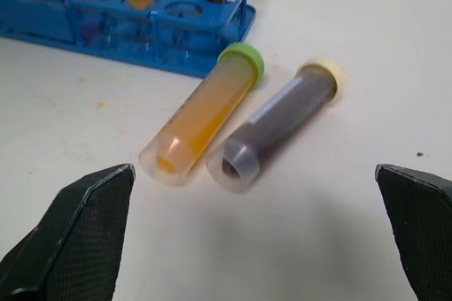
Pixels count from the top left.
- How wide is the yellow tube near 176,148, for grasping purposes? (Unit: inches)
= 1.1
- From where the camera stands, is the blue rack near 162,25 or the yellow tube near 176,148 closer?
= yellow tube
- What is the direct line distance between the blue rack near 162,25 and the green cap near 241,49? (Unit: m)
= 0.068
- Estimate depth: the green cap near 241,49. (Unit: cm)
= 24.8
